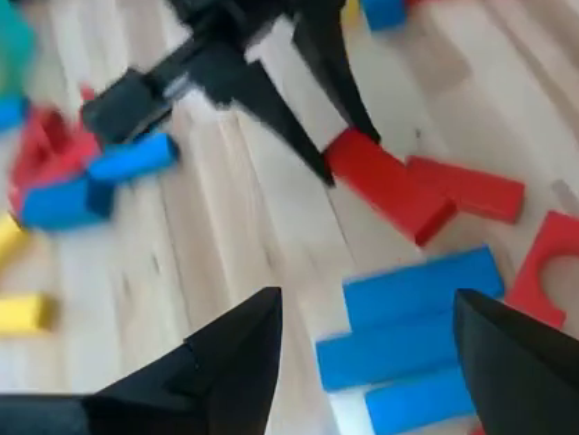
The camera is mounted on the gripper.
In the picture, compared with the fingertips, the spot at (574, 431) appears lower.
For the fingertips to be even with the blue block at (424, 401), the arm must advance 9.7 cm.
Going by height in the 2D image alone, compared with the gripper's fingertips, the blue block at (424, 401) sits lower.
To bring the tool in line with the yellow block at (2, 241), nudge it left.
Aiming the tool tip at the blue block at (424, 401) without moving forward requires 3.9 cm right and 11.1 cm down.
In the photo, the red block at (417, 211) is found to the right of the gripper.
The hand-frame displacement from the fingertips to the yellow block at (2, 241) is 27.9 cm left, 7.6 cm down and 24.0 cm forward.
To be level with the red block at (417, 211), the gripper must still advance 9.0 cm.
